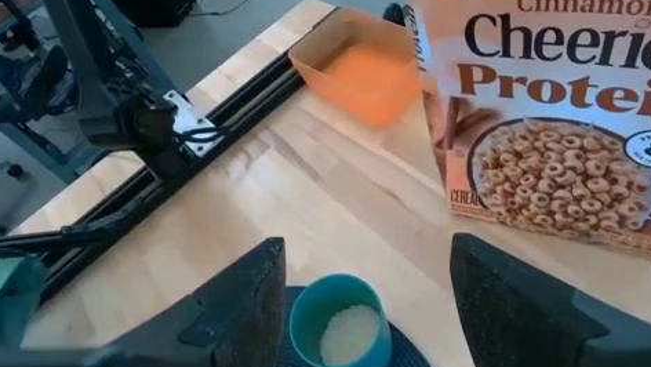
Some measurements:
Question: How much farther into the scene does the surface at (x=341, y=344) lie than the surface at (x=512, y=55)? Roughly is fine.
Answer: about 107 mm

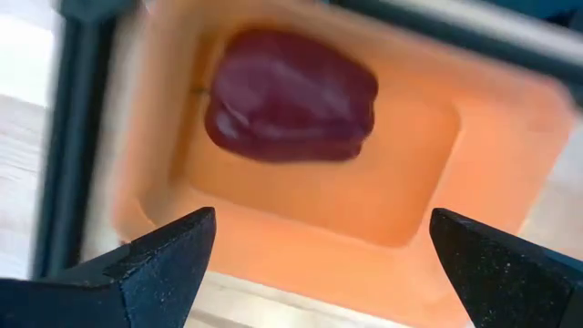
Question: How much farther into the scene does the surface at (x=502, y=126) lie than the surface at (x=243, y=87)? Roughly is fine.
Answer: about 54 mm

